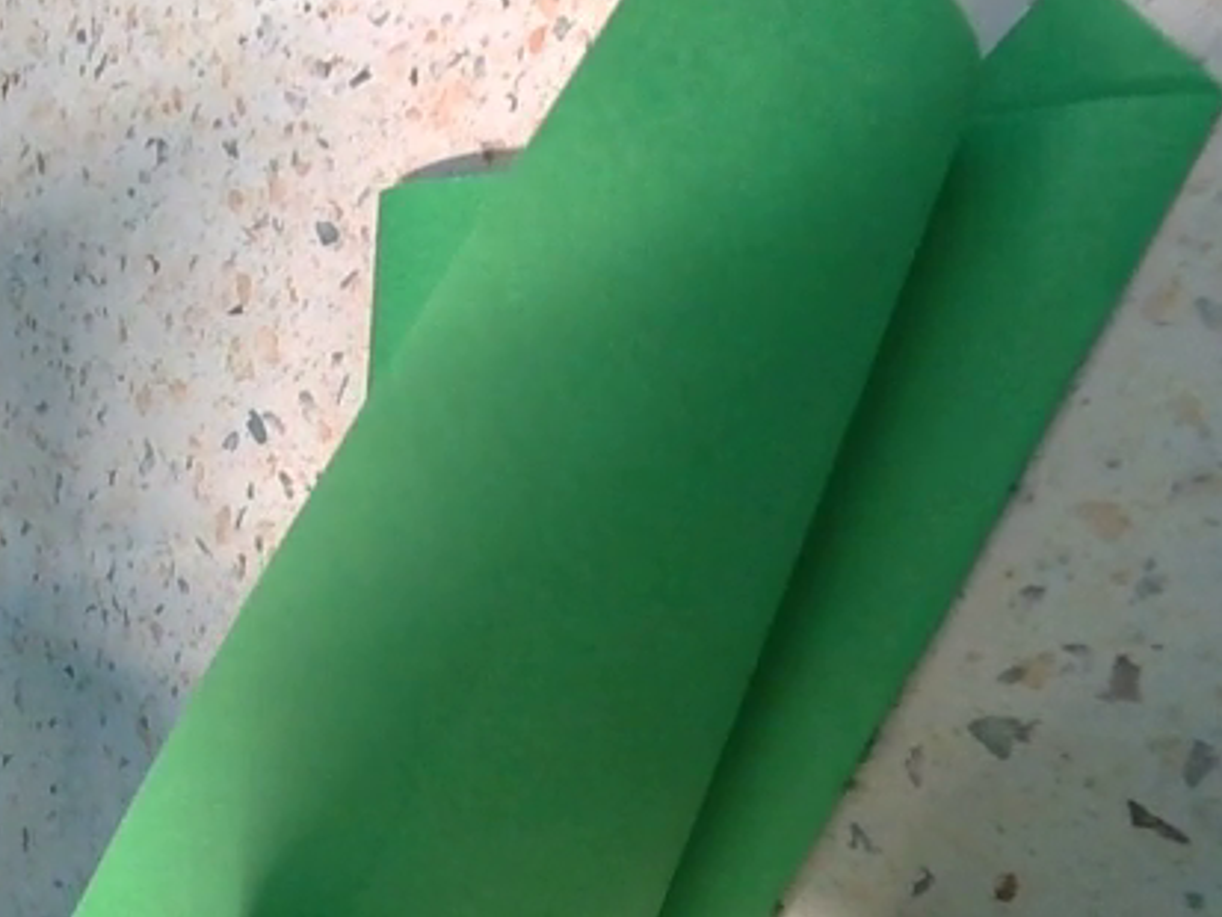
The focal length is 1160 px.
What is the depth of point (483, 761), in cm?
9.0
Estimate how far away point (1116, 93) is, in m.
0.08
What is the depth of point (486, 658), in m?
0.09
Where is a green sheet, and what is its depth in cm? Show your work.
Pixel: (519, 738)
Edges: (341, 447), (868, 735)
Span in pixels = √((868 − 341)² + (735 − 447)²) = 601 px
True span ≈ 4.8 cm
Distance from the camera = focal length × true span / span in pixels = 1160 × 4.8 / 601 = 9.3 cm
